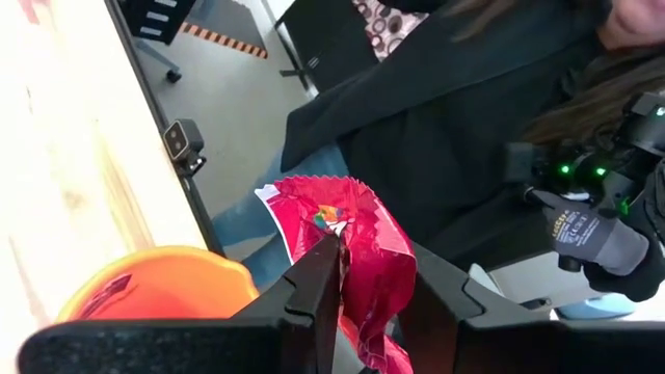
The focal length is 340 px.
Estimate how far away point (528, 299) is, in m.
3.29
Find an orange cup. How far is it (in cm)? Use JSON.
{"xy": [167, 282], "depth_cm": 31.4}
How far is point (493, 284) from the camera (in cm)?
145.6
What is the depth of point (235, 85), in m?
1.99
